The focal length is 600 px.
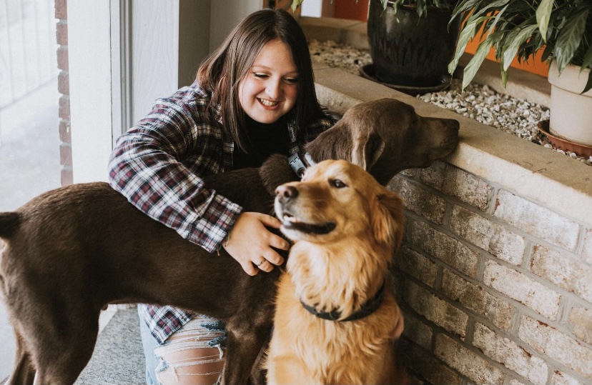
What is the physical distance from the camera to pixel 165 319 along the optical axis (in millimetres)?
1999

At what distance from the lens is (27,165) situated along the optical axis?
2334 millimetres

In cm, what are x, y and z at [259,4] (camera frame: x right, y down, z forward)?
(-15, -79, 254)

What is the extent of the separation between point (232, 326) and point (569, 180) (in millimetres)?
1064

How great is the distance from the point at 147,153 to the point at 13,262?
451mm

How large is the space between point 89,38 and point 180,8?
1.28ft

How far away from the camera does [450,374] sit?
2193 mm

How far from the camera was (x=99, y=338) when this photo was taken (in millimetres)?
2520

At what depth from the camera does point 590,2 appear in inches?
68.4

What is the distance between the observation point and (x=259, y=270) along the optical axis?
176 centimetres

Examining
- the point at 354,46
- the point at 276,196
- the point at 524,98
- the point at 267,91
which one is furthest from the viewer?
the point at 354,46

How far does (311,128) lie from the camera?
2.14m

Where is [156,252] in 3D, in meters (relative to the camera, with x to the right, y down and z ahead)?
(-0.39, 0.17, 1.70)

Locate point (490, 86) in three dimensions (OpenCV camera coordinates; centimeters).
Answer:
(92, -51, 285)

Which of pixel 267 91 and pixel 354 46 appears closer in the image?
pixel 267 91

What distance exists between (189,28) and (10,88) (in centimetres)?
73

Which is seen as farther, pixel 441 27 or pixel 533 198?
pixel 441 27

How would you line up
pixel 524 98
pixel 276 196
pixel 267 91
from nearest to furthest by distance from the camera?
pixel 276 196 → pixel 267 91 → pixel 524 98

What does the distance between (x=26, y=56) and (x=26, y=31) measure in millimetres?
91

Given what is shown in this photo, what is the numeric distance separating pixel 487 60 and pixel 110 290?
2418mm

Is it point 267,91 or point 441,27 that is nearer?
point 267,91

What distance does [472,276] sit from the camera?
79.7 inches

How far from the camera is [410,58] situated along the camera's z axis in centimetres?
255
